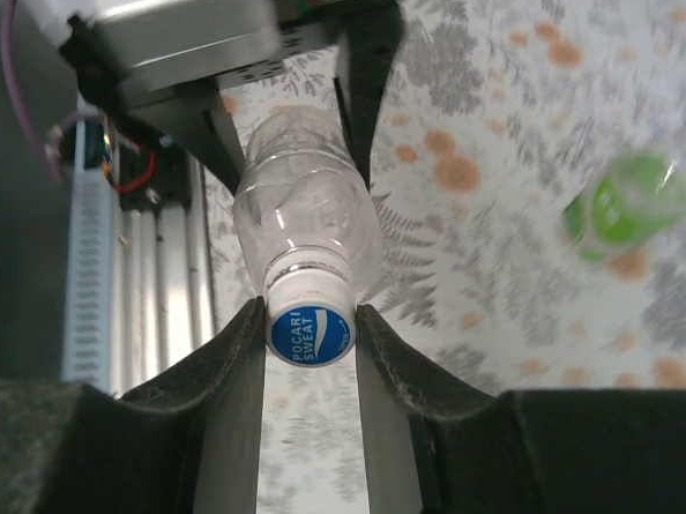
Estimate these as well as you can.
Query: The green bottle: which way does the cap located at (310, 327) have to move to get there, right or left?
Result: right
Query: Will the fingertips go beyond the green bottle if the gripper is pushed forward 10cm? (yes/no)
Result: no
Query: Judging by the image, which way, down or up, should the green bottle go to reach the cap located at (310, 327)?
Result: down
